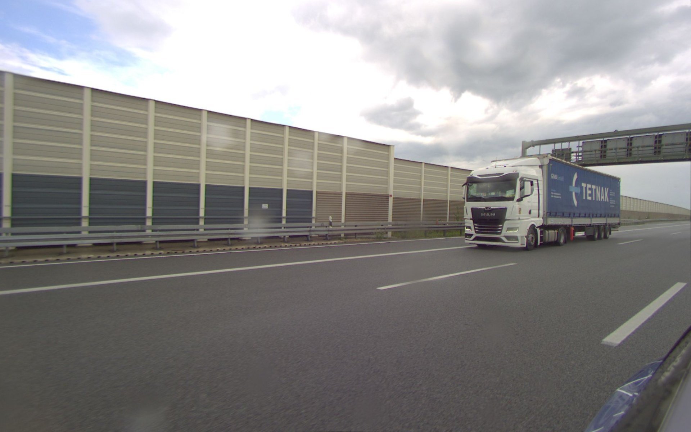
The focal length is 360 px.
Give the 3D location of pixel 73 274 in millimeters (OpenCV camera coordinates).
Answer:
(-5994, 1343, 8000)

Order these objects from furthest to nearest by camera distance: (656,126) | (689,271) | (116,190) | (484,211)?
(656,126) → (484,211) → (116,190) → (689,271)

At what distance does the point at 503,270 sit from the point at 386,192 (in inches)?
529

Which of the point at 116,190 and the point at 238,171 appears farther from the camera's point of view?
the point at 238,171

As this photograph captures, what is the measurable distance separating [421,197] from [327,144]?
1360cm

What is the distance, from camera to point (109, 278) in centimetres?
745

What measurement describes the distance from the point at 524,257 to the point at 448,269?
4414 millimetres

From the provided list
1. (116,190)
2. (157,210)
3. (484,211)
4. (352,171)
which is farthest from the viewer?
(352,171)

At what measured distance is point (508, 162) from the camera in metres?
16.0

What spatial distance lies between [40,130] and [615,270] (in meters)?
17.7

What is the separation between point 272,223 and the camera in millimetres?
15846

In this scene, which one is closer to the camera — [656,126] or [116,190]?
[116,190]

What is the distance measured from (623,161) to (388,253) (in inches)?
1206

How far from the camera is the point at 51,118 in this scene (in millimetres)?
11886

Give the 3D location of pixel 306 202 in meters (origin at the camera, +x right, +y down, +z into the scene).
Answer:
(-1.77, -0.48, 18.50)

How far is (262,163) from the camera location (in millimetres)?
16828

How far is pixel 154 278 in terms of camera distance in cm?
769

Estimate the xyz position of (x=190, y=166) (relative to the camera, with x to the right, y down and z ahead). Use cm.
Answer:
(-622, -182, 1477)

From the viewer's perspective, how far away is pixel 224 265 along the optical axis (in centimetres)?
957

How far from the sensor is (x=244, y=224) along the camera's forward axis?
15.1 metres

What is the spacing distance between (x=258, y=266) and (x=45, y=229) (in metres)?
7.12

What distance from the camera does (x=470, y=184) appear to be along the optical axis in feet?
53.8
